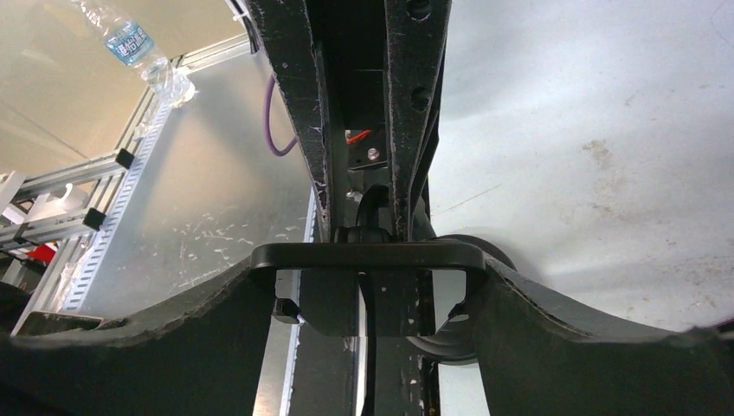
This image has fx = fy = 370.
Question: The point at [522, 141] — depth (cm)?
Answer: Depth: 38.6 cm.

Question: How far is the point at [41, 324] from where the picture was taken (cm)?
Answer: 49.0 cm.

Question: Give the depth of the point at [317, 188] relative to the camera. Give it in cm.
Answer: The camera is 15.8 cm from the point at [317, 188].

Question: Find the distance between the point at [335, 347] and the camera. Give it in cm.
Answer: Maybe 33.8 cm.

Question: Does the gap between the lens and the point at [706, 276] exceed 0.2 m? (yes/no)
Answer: yes

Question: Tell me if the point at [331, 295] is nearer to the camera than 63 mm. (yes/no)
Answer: no

